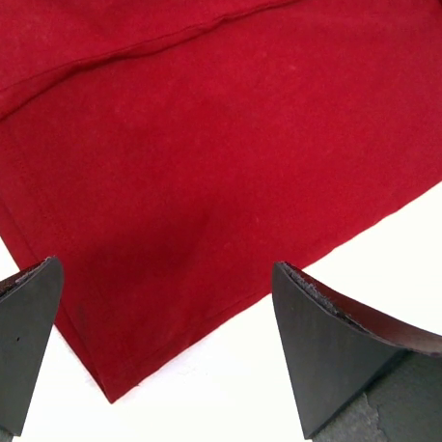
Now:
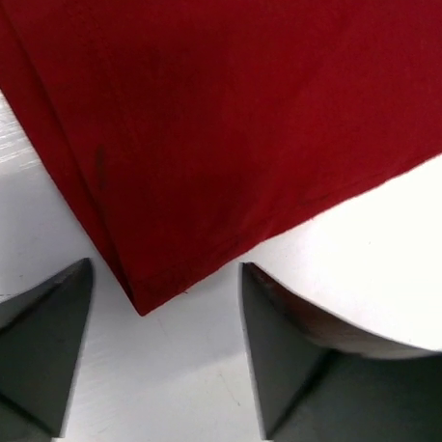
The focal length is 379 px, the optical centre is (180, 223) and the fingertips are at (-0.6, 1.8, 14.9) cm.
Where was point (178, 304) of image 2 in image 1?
[136, 393]
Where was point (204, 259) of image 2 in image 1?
[146, 362]
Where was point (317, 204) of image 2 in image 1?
[216, 319]
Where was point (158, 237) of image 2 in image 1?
[116, 350]
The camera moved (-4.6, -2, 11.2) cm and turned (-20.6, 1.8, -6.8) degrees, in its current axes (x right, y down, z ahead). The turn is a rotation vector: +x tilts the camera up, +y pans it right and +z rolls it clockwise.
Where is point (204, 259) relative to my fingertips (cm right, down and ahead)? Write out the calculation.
Match in image 1: (146, 362)
Lens distortion: small
Without the rotation = (146, 362) rotated by (20.6, -1.8, 6.8) degrees = (129, 215)
Parallax in x = 129 - 204 = -75 px
Pixels from centre = 129 - 180 = -51 px
Depth = (focal length * move right - pixels from centre * move ahead) / parallax = (379 * (-4.6) - (-51) * 11.2) / (-75) = (-1743.4 - (-571.2)) / (-75) = -1172.2 / (-75) = 15.6 cm
Right of the camera = (x - centre x) * depth / focal length = (204 - 180) * 15.6 / 379 = 1.0 cm
Down from the camera = (y - centre y) * depth / focal length = (259 - 223) * 15.6 / 379 = 1.5 cm
From the fingertips = (right, down, depth) - fingertips = (1.0, 1.5, 15.6) - (-0.6, 1.8, 14.9) = (1.6, -0.3, 0.7) cm
Would the fingertips close on that exact spot? maybe
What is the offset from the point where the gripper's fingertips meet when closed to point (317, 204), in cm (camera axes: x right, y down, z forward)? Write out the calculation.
Match in image 1: (216, 319)
Lens distortion: small
Without the rotation = (216, 319) rotated by (20.6, -1.8, 6.8) degrees = (200, 184)
Parallax in x = 200 - 317 = -117 px
Pixels from centre = 200 - 180 = 20 px
Depth = (focal length * move right - pixels from centre * move ahead) / parallax = (379 * (-4.6) - 20 * 11.2) / (-117) = (-1743.4 - 224) / (-117) = -1967.4 / (-117) = 16.8 cm
Right of the camera = (x - centre x) * depth / focal length = (317 - 180) * 16.8 / 379 = 6.1 cm
Down from the camera = (y - centre y) * depth / focal length = (204 - 223) * 16.8 / 379 = -0.8 cm
From the fingertips = (right, down, depth) - fingertips = (6.1, -0.8, 16.8) - (-0.6, 1.8, 14.9) = (6.7, -2.6, 1.9) cm
Would the fingertips close on that exact spot? no
